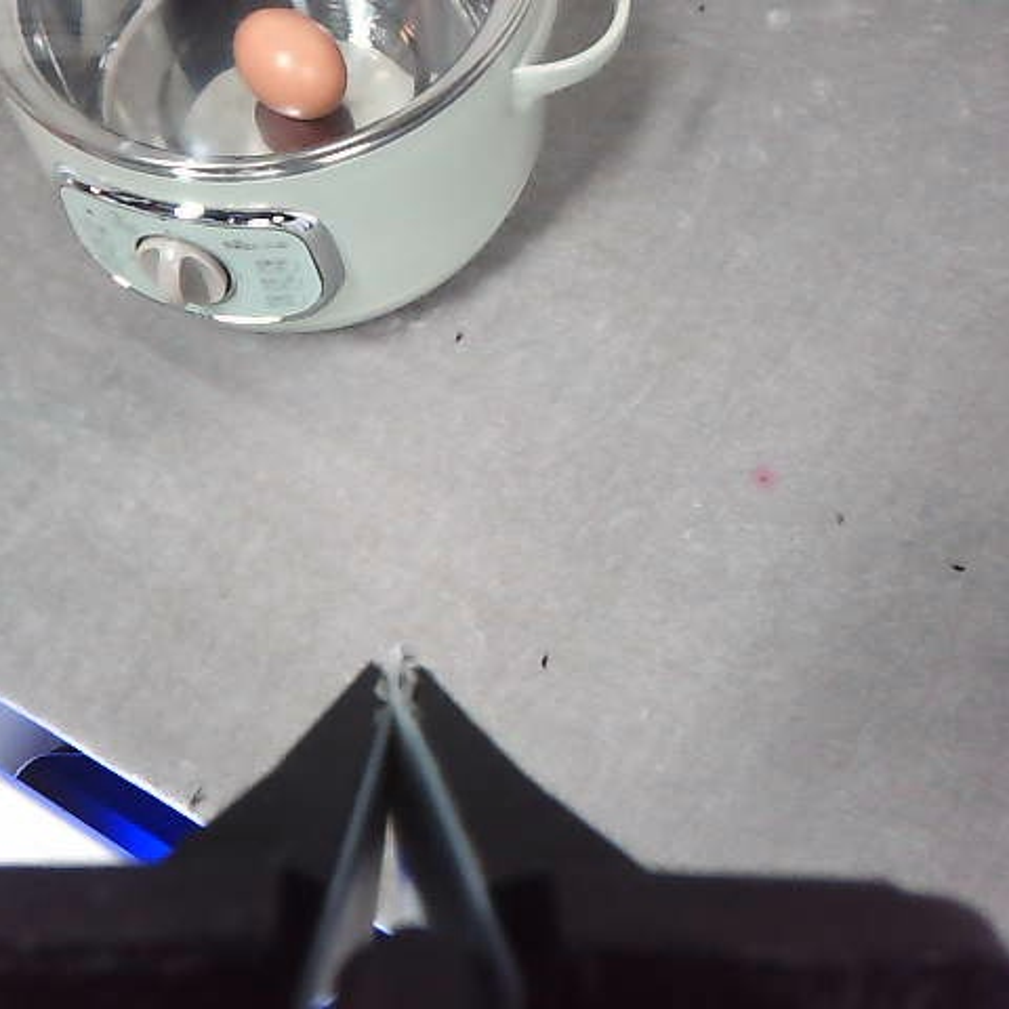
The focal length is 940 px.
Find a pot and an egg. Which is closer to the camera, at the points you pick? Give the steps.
Pot: pixel (244, 215), depth ≈ 36.6 cm
Egg: pixel (291, 64), depth ≈ 42.1 cm
Depths: 36.6 < 42.1
Answer: pot
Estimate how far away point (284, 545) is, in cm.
44.2
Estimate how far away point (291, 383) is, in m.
0.47
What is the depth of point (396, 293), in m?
0.43
